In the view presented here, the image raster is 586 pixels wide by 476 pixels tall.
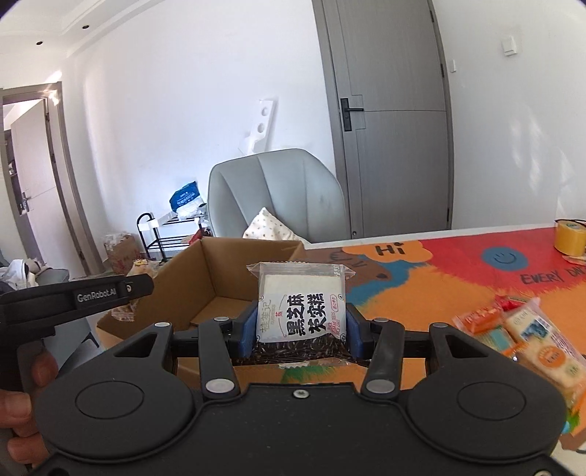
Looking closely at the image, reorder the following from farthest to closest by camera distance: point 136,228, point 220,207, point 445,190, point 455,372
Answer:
point 136,228 → point 445,190 → point 220,207 → point 455,372

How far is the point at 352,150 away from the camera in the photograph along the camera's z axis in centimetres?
178.1

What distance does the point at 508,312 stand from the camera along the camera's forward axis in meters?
0.253

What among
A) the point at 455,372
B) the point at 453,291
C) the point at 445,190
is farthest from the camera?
the point at 445,190

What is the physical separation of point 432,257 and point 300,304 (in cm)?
38.5

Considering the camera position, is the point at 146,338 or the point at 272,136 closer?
the point at 146,338

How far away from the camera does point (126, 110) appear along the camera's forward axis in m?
1.780

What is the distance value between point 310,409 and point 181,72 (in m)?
2.253

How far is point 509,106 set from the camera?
882 millimetres

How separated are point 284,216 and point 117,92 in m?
2.090

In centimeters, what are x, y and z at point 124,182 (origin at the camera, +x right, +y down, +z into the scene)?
(-159.1, -52.8, 205.6)

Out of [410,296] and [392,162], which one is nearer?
[410,296]

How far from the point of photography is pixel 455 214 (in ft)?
5.892

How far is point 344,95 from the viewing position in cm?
162.8

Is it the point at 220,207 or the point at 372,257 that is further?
the point at 220,207

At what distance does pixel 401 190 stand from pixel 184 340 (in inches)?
77.65

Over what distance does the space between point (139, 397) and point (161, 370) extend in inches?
0.49

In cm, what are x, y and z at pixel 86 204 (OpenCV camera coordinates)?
(-207.4, -36.1, 202.6)

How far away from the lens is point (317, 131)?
5.757ft

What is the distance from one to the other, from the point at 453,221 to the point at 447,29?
1.420 metres

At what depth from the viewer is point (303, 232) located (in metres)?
0.979

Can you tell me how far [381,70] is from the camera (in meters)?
1.523

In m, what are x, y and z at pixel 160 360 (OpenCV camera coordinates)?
(-0.039, 0.033, 0.063)
